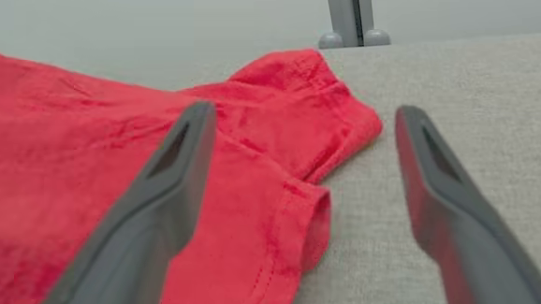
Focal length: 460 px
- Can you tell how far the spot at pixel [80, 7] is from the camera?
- approx. 0.777 m
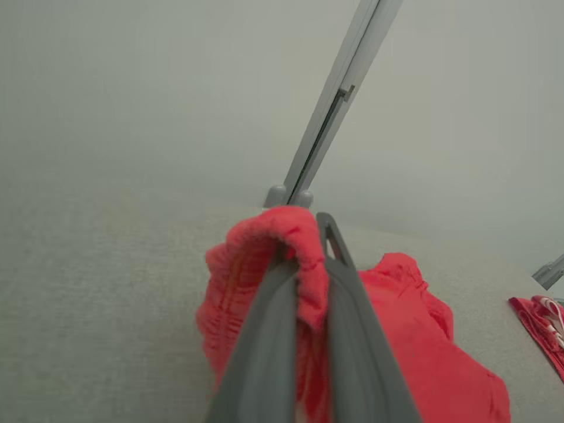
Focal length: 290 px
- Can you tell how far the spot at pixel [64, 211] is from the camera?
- approx. 0.278 m
